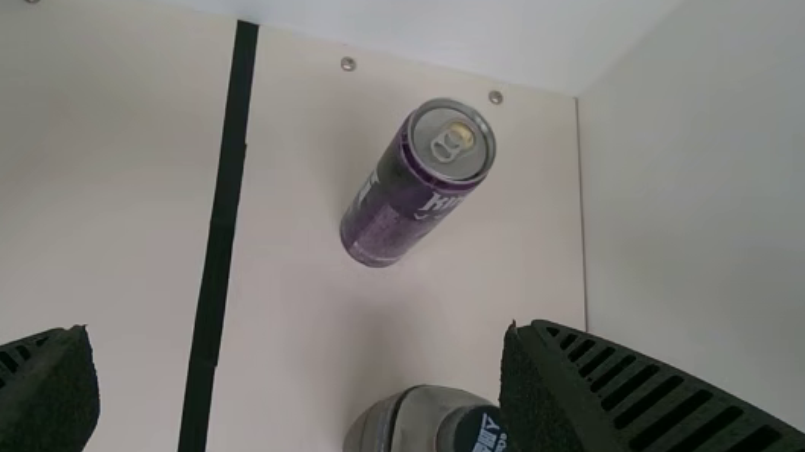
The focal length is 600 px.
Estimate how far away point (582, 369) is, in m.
0.10
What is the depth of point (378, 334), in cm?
46.0
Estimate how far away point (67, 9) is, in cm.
46.5
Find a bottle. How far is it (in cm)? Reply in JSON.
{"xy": [429, 448], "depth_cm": 30.5}
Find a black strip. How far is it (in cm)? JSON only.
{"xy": [207, 337], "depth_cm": 42.8}
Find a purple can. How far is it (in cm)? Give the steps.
Position in the image: (440, 154)
Edge pixels: (384, 153), (445, 215)
Apparent span = √((445 − 384)² + (215 − 153)²) = 87 px
Actual span ≈ 5.3 cm
Depth = focal length × actual span / apparent span = 600 × 5.3 / 87 = 36.6 cm
